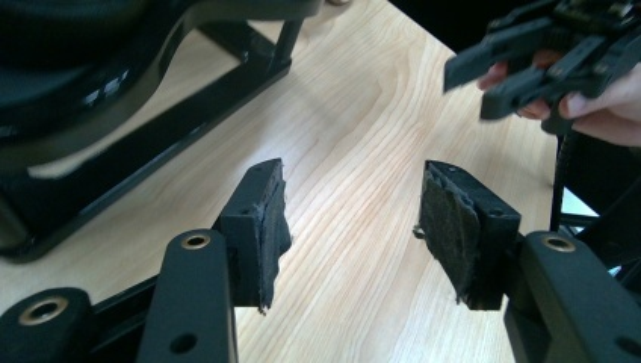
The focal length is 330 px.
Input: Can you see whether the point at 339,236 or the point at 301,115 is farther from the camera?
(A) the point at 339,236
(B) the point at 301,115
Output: B
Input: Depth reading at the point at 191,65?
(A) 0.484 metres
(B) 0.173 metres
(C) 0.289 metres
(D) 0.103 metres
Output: C
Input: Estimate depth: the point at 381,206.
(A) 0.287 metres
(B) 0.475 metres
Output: A
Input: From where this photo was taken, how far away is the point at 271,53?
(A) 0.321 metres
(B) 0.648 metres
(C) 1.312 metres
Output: A
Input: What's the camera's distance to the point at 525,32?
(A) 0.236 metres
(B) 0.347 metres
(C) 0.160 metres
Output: A
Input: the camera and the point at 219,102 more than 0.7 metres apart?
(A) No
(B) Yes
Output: A
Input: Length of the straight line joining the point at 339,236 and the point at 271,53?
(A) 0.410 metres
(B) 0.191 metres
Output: B
